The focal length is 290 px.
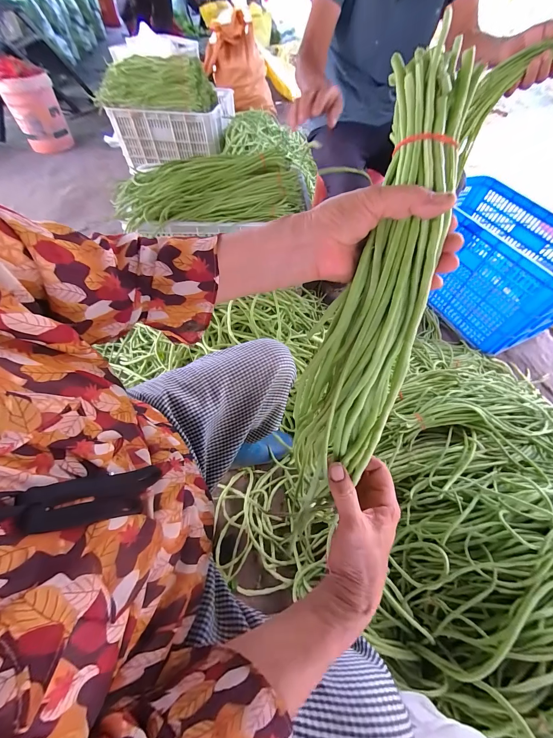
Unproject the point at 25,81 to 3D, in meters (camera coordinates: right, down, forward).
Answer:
(-1.287, -1.470, 1.491)

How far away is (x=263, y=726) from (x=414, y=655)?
0.455 m

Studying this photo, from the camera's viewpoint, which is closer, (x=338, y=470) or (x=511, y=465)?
(x=338, y=470)

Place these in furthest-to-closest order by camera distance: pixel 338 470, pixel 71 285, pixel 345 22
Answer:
pixel 345 22 → pixel 338 470 → pixel 71 285

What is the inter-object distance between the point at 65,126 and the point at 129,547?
251.2cm

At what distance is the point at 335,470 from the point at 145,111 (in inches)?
73.23

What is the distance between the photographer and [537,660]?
406mm

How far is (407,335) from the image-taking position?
24.5 cm

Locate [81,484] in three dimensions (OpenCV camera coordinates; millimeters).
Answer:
(-132, 78, 197)

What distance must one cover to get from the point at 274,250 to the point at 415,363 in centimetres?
76.6

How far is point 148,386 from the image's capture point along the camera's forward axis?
0.446m

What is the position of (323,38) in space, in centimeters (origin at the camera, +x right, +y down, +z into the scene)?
(12.0, -84.6, 74.6)

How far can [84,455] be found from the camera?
0.208 metres

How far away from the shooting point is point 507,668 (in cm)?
44.2

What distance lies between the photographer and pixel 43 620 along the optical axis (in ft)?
0.486

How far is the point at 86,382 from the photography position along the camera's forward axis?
0.240 metres

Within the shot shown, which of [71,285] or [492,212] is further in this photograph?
[492,212]

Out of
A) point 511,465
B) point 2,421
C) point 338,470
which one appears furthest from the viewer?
point 511,465

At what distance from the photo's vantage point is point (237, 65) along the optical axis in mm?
2013

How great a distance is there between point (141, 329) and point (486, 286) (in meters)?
1.124

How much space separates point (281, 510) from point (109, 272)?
65.8cm

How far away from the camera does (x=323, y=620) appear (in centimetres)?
24.6

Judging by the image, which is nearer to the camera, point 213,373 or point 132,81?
point 213,373
